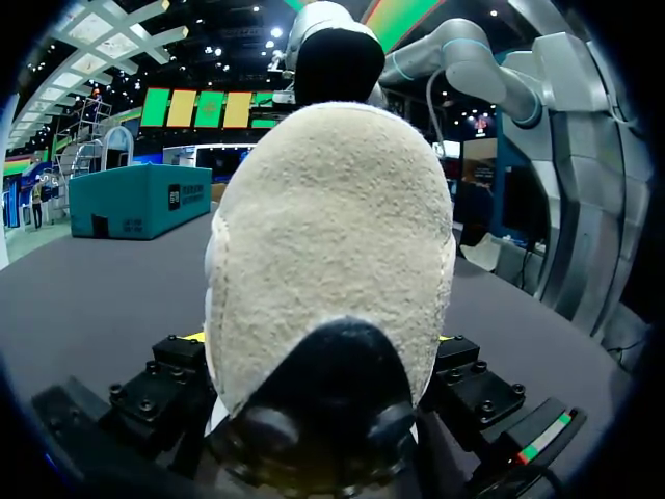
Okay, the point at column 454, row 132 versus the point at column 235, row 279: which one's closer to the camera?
The point at column 235, row 279.

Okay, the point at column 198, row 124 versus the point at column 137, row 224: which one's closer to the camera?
The point at column 137, row 224.

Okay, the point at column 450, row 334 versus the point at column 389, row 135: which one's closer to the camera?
The point at column 389, row 135.

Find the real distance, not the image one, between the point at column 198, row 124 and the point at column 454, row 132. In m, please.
5.055 metres.

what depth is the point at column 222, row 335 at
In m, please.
0.048 metres.

